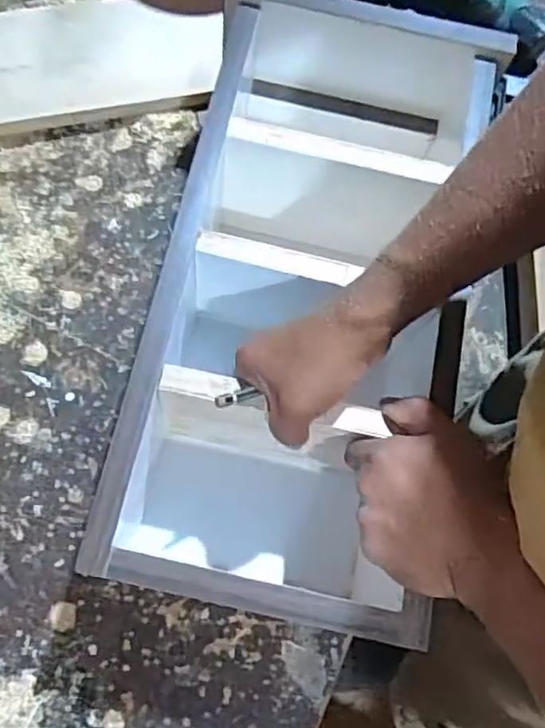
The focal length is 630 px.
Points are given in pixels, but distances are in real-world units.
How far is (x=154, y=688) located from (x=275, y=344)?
29.1cm

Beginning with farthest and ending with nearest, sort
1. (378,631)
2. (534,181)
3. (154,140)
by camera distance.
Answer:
(154,140) → (378,631) → (534,181)

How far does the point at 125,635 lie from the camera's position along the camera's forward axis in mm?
495

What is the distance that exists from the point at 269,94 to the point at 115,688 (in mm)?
527

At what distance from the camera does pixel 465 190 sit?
33.4cm

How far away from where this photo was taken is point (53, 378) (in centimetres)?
55.7

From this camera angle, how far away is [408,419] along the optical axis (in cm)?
41.0

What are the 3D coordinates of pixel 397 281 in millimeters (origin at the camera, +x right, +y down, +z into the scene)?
(70, -46, 357)

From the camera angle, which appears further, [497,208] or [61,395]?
[61,395]

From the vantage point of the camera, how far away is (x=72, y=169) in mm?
628

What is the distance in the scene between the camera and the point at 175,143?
0.646 meters

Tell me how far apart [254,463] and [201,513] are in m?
0.061

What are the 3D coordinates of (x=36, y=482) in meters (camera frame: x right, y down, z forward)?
(-0.200, 0.100, 0.527)

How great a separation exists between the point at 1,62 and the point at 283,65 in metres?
0.295

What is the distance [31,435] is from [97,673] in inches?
7.82

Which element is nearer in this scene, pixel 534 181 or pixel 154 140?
pixel 534 181

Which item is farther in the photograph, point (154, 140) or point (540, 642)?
point (154, 140)

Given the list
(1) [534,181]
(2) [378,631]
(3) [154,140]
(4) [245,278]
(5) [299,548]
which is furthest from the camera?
(3) [154,140]

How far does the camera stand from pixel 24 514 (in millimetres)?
519

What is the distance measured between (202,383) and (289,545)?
0.188 meters

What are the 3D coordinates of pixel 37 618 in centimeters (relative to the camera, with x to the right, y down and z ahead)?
(-18.7, 20.1, 49.5)

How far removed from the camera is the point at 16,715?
46.9 centimetres

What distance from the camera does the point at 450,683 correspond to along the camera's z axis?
1.727 ft
